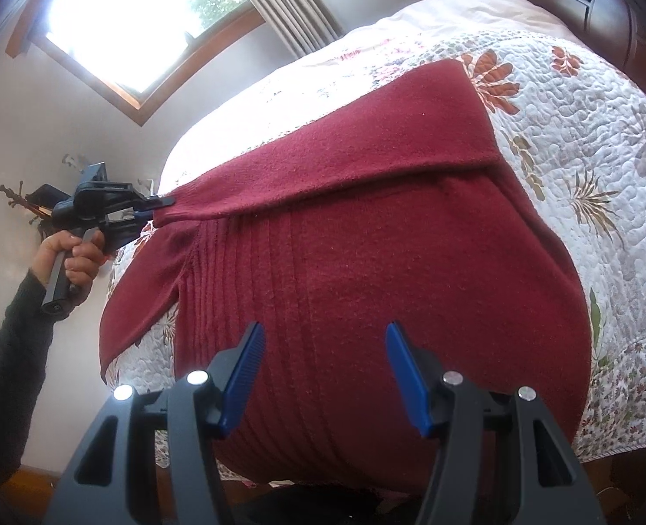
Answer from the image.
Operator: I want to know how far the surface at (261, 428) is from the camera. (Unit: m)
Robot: 0.223 m
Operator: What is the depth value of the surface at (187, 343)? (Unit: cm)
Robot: 30.9 cm
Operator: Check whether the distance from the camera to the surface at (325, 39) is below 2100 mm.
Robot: Yes
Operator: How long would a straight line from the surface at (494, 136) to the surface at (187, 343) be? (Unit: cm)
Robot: 43.3 cm
